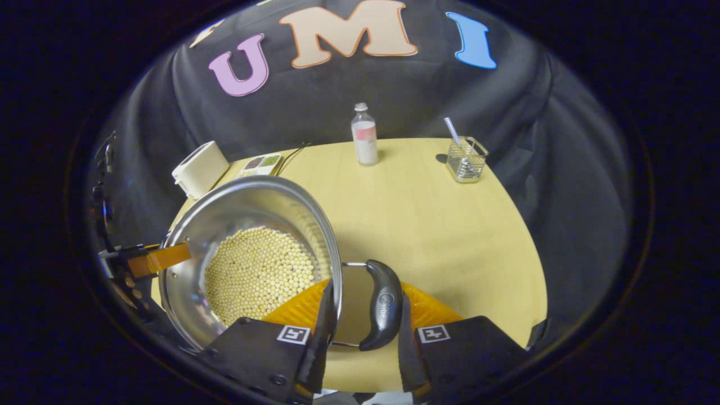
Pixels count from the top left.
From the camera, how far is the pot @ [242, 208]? 20.8 centimeters or so.
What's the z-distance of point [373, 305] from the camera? Somewhere near 10.2 centimeters.
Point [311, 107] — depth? 50.4 centimeters, roughly.
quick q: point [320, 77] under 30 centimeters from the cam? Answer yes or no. no
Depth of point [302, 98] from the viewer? Depth: 47.0 centimeters.
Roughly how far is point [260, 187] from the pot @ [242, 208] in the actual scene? Best guess: 5.6 centimeters.
